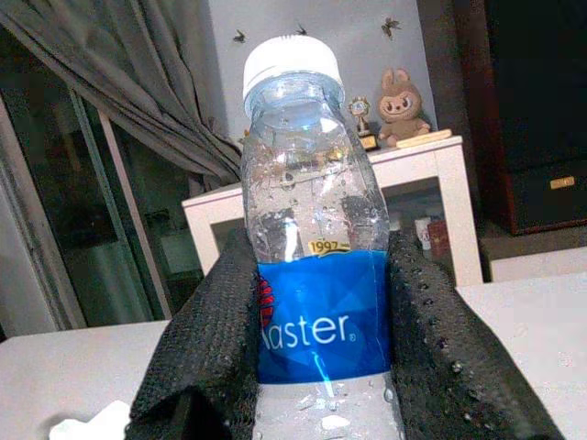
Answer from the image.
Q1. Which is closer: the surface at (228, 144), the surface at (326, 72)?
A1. surface at (326, 72)

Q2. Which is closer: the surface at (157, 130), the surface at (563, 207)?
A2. surface at (563, 207)

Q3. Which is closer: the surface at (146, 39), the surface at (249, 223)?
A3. surface at (249, 223)

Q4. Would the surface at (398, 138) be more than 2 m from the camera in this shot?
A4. no

